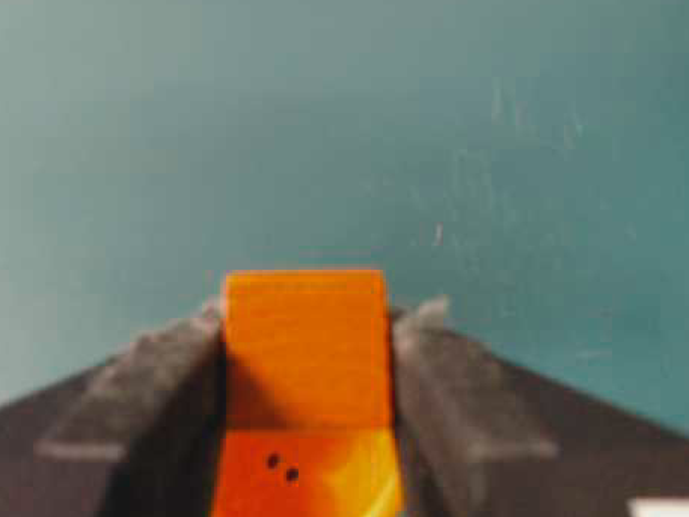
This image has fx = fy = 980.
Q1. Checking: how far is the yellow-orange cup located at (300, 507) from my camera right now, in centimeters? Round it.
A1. About 23 centimeters.

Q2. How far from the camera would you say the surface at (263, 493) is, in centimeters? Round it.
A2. About 23 centimeters.

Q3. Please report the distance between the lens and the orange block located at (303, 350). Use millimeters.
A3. About 138 millimeters.

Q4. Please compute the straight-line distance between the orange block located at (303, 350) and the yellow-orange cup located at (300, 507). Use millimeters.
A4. About 100 millimeters.

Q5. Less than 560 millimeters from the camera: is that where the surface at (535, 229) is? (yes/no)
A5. Yes.

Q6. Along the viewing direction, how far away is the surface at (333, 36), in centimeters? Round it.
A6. About 29 centimeters.

